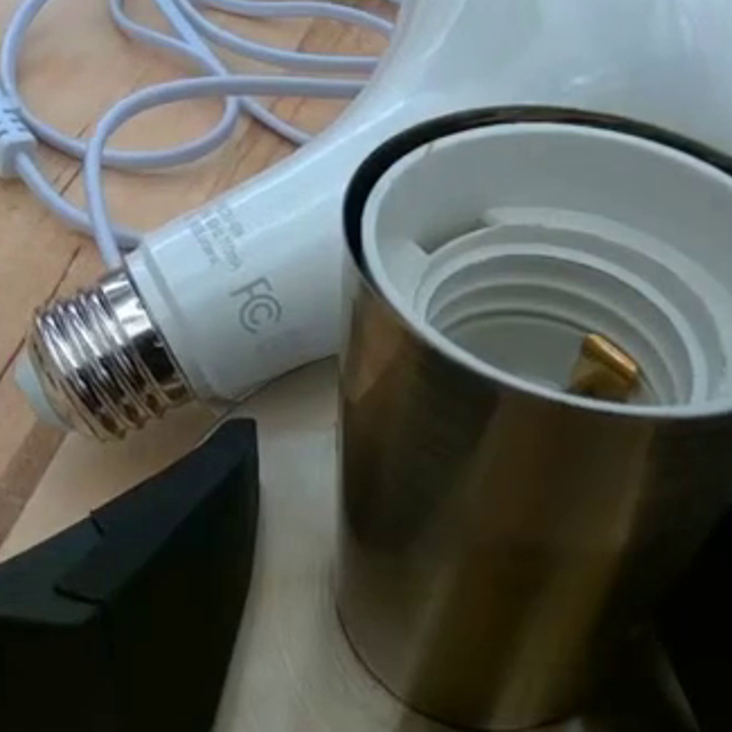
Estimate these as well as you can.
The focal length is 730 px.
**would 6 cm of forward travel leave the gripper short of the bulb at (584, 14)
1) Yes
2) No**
2)

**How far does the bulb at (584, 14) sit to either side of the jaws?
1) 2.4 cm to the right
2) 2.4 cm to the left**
1)

